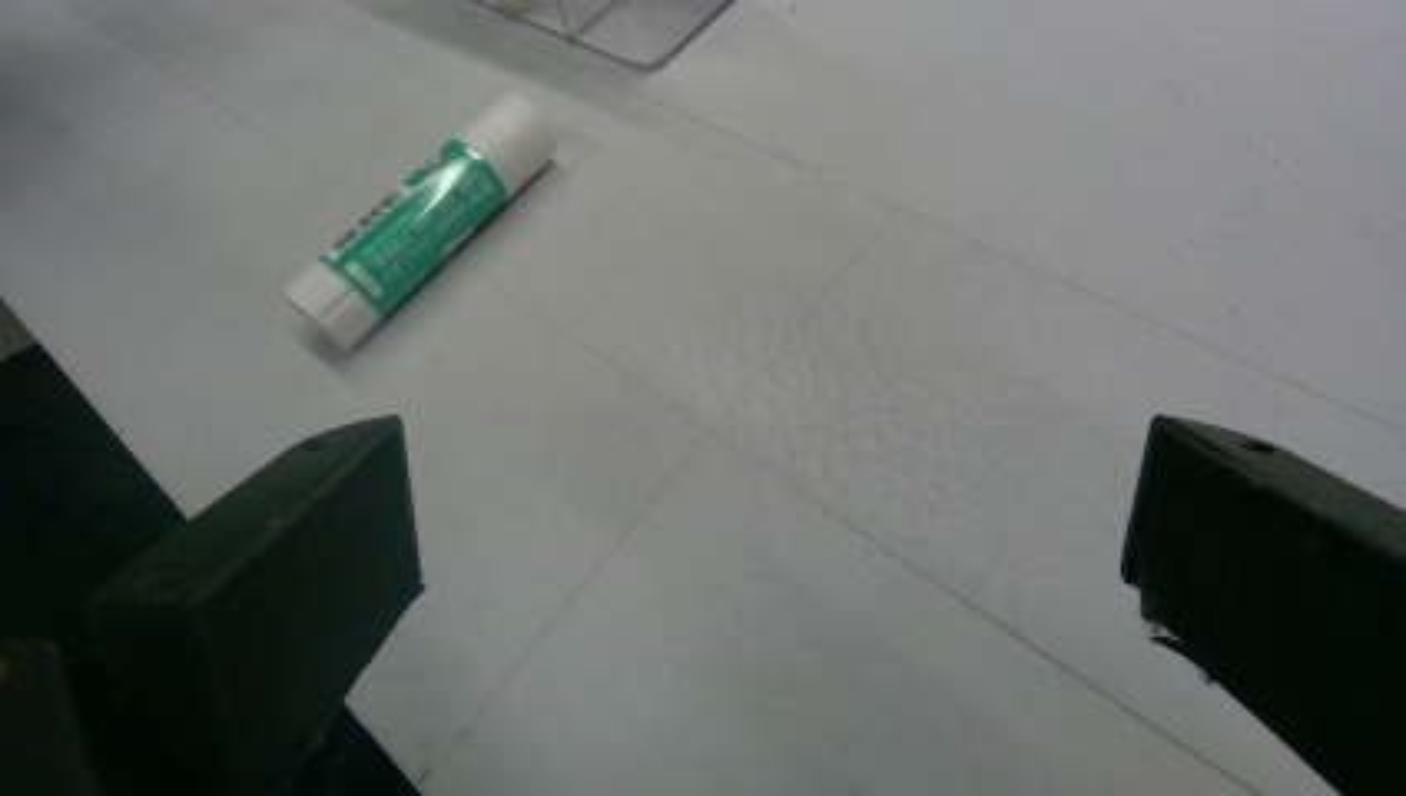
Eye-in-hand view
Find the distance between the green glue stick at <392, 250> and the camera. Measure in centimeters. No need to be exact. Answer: Approx. 21 centimeters.
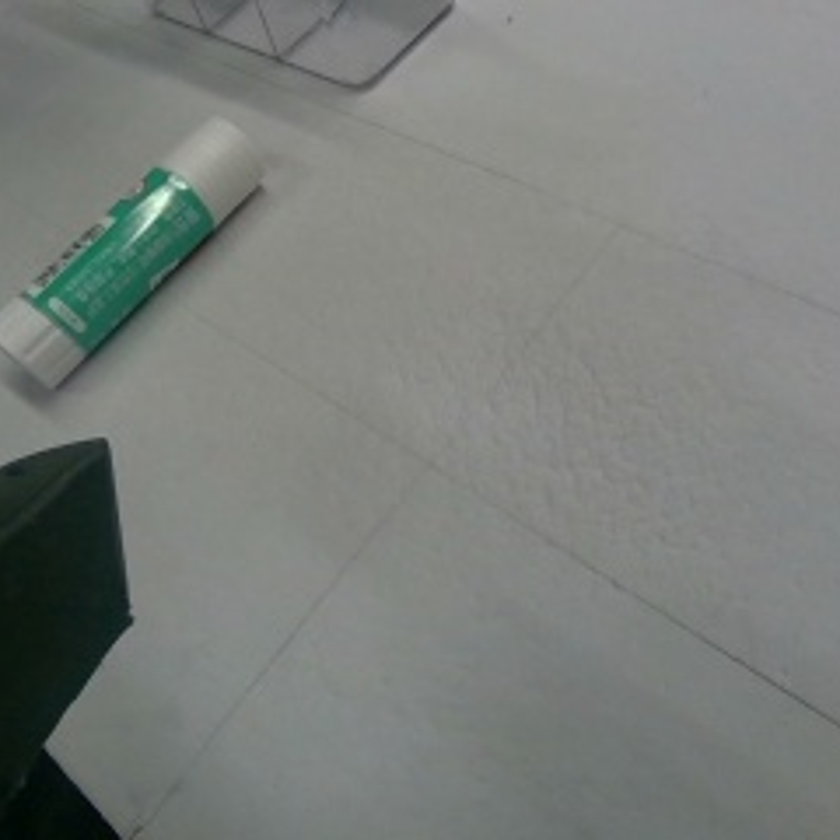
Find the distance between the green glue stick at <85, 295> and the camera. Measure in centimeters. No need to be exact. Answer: Approx. 22 centimeters.
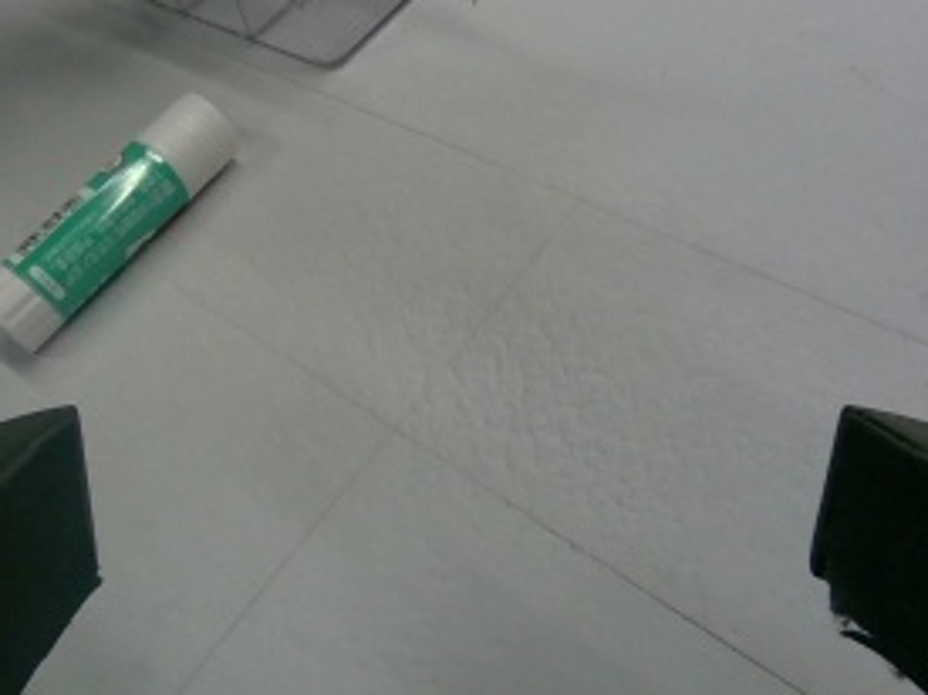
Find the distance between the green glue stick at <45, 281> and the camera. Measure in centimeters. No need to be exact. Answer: Approx. 22 centimeters.
